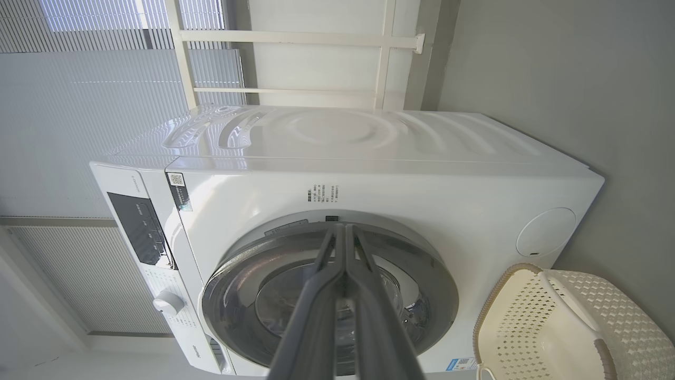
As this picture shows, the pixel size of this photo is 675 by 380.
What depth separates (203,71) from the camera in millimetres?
1007

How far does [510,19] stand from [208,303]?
3.030ft

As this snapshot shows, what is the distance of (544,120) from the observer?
1.683ft

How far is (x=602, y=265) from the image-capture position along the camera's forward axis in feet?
1.289

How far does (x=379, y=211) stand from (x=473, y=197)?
0.466ft

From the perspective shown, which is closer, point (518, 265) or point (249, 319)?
point (518, 265)

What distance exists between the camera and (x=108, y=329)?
5.511ft

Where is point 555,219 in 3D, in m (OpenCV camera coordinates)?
(0.353, 0.047, 0.411)

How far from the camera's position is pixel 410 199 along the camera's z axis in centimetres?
38.6

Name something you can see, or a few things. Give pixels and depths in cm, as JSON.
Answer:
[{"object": "basket", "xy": [506, 312], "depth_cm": 49.5}, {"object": "door", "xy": [443, 295], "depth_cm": 42.1}]

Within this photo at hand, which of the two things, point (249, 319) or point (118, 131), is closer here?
point (249, 319)

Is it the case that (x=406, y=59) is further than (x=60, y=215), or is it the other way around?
(x=60, y=215)

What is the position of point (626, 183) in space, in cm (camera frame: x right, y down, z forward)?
(43.3, -1.0, 37.0)

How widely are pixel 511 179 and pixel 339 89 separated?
80.4 cm

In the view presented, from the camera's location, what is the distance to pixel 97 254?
4.575 feet

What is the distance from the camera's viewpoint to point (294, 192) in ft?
1.235

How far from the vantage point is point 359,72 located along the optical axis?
1.005 meters

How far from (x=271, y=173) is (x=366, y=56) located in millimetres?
808
